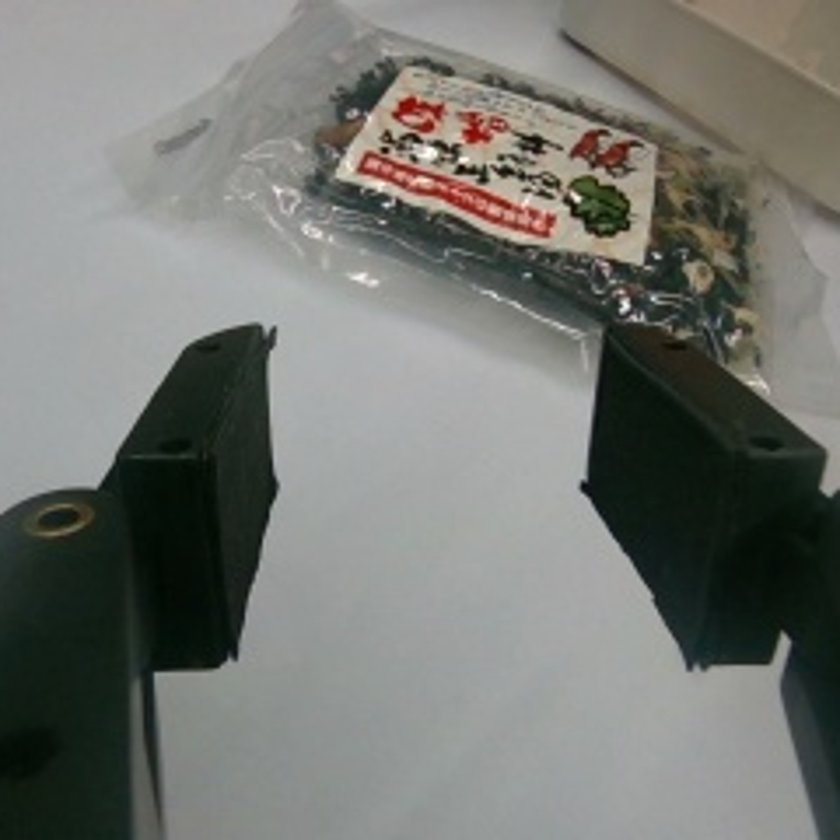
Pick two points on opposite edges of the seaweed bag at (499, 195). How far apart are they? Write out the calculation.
Physical span ≈ 27.4 cm
Endpoints: (207, 95), (816, 305)
Span in pixels = sqrt((816 - 207)^2 + (305 - 95)^2) = 644 px
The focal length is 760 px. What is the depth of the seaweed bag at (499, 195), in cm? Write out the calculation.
Distance = focal length * physical span / span in pixels = 760 * 27.4 / 644 = 32.3 cm
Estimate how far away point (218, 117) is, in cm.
31.9
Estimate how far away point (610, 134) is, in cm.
33.7
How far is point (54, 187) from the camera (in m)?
0.284
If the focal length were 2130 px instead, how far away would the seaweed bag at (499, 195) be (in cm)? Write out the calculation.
Distance = focal length * physical span / span in pixels = 2130 * 27.4 / 644 = 90.6 cm
